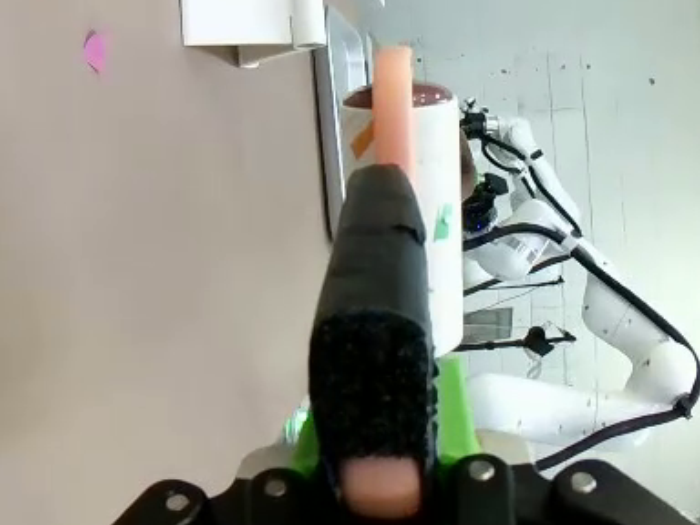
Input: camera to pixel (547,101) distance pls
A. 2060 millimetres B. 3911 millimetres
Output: B
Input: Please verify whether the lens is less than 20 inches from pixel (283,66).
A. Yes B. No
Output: B
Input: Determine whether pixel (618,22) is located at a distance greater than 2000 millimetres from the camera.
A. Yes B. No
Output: A
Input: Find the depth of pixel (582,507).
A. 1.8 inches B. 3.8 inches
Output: B
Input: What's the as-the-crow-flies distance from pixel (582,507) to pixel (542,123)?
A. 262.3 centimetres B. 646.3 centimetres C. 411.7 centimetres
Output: C
